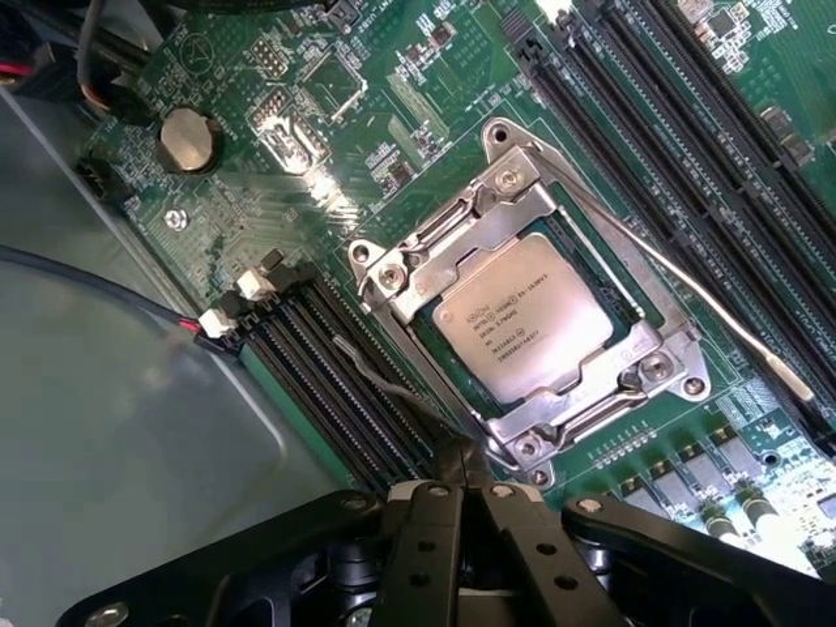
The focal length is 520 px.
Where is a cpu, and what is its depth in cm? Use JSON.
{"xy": [521, 321], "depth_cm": 15.4}
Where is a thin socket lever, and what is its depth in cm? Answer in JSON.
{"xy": [677, 271], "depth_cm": 14.4}
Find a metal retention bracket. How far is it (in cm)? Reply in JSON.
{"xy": [502, 216], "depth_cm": 14.9}
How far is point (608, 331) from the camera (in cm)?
14.9
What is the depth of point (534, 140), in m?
0.147
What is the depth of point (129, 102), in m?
0.167
